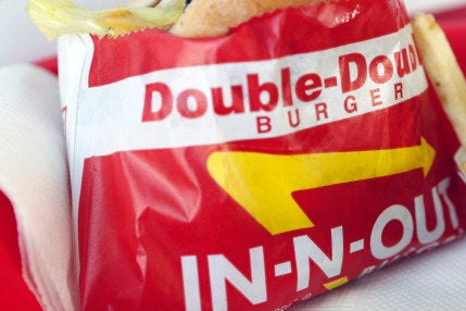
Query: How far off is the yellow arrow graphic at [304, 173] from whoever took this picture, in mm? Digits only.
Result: 330
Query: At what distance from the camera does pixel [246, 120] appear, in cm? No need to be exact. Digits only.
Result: 32
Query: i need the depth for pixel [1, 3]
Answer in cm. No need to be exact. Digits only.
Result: 41
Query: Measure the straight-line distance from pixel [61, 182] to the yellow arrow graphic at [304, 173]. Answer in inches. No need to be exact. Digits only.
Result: 3
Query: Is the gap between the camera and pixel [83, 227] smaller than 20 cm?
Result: no
